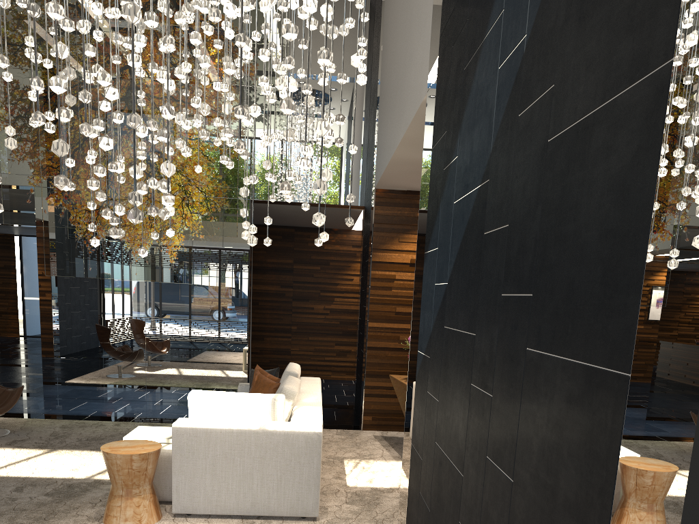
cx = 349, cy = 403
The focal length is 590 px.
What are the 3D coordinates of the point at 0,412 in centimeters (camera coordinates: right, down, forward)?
(-346, 9, 583)

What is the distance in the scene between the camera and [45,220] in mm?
6903

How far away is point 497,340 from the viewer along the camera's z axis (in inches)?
76.6

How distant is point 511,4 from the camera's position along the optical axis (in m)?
1.94

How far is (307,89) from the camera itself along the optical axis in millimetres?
1818

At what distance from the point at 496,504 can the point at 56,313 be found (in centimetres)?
770

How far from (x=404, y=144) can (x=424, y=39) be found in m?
1.07

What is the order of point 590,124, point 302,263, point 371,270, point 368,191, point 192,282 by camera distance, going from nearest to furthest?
1. point 590,124
2. point 371,270
3. point 368,191
4. point 192,282
5. point 302,263

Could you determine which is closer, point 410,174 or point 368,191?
point 410,174

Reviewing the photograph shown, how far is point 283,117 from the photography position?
7.70m

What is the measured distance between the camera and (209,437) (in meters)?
4.03

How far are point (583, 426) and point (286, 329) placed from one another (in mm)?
10038

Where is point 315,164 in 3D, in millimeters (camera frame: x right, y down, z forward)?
(-449, -3175, 7830)

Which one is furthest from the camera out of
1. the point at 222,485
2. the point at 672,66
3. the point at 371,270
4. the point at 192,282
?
the point at 192,282

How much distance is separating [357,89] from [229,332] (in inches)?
143

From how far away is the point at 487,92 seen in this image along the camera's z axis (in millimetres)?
2182

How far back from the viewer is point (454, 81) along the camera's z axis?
9.03 feet

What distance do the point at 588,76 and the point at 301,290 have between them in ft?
32.2

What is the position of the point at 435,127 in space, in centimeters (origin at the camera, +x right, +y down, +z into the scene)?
(46, -148, 316)

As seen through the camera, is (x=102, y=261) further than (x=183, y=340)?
No

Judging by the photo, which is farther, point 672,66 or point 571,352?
point 571,352

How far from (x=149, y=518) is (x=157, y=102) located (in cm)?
512

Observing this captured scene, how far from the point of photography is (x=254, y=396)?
426 cm
